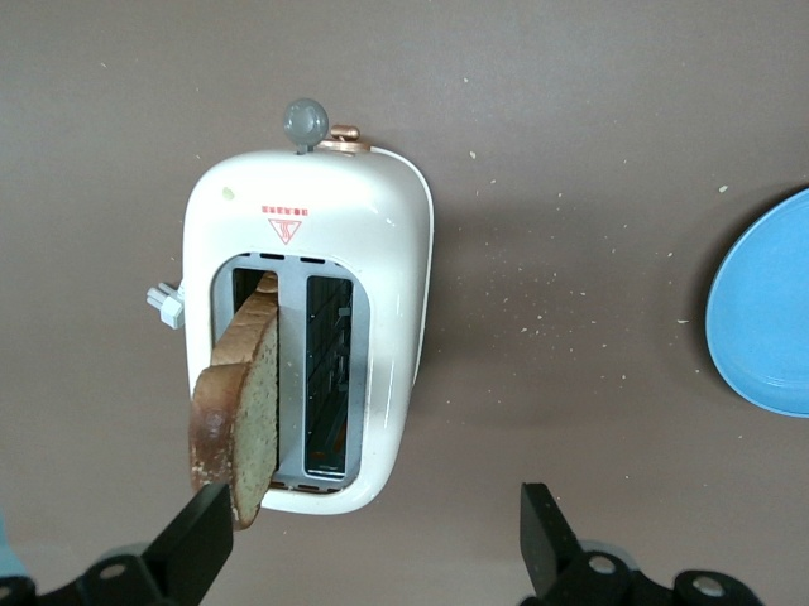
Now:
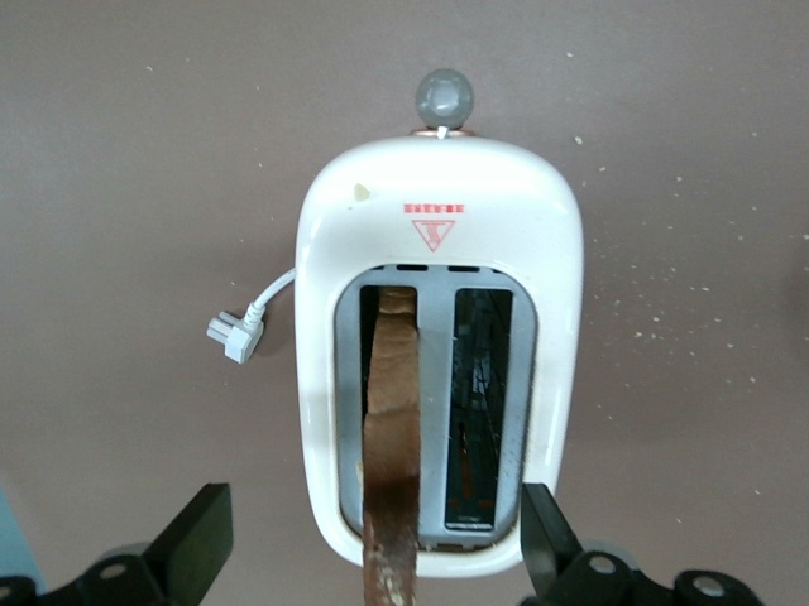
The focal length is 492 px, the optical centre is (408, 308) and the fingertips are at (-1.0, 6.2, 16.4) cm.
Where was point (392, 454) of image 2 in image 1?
[214, 395]
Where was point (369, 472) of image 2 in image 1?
[195, 408]
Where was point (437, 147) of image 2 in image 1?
[293, 161]
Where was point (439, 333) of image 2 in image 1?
[294, 311]
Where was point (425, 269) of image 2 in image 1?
[282, 258]
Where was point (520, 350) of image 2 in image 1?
[359, 329]
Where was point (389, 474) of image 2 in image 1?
[210, 410]
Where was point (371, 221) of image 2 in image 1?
[236, 217]
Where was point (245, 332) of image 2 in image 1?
[178, 302]
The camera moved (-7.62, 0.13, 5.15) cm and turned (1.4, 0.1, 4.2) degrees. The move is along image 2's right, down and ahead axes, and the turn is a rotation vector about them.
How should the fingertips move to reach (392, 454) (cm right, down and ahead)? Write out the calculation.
In image 1: (214, 395)
Lens distortion: small
With the camera's turn undone = (214, 395) rotated by (-1.4, -0.1, -4.2) degrees = (219, 422)
Parallax in x = 219 - 392 = -173 px
Pixels from centre = 219 - 408 = -189 px
Depth = (focal length · move right - pixels from centre · move ahead) / parallax = (492 · (-7.62) - (-189) · 5.15) / (-173) = (-3749.04 - (-973.35)) / (-173) = -2775.69 / (-173) = 16.0 cm
Right of the camera = (x - centre x) · depth / focal length = (392 - 408) · 16.0 / 492 = -0.5 cm
Down from the camera = (y - centre y) · depth / focal length = (454 - 308) · 16.0 / 492 = 4.7 cm
From the fingertips = (right, down, depth) - fingertips = (-0.5, 4.7, 16.0) - (-1.0, 6.2, 16.4) = (0.5, -1.5, -0.4) cm
Between the fingers? maybe
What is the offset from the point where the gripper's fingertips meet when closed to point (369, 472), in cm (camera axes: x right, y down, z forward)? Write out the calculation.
In image 1: (195, 408)
Lens distortion: small
With the camera's turn undone = (195, 408) rotated by (-1.4, -0.1, -4.2) degrees = (201, 436)
Parallax in x = 201 - 369 = -168 px
Pixels from centre = 201 - 408 = -207 px
Depth = (focal length · move right - pixels from centre · move ahead) / parallax = (492 · (-7.62) - (-207) · 5.15) / (-168) = (-3749.04 - (-1066.05)) / (-168) = -2682.99 / (-168) = 16.0 cm
Right of the camera = (x - centre x) · depth / focal length = (369 - 408) · 16.0 / 492 = -1.3 cm
Down from the camera = (y - centre y) · depth / focal length = (472 - 308) · 16.0 / 492 = 5.3 cm
From the fingertips = (right, down, depth) - fingertips = (-1.3, 5.3, 16.0) - (-1.0, 6.2, 16.4) = (-0.3, -0.9, -0.4) cm
Between the fingers? yes
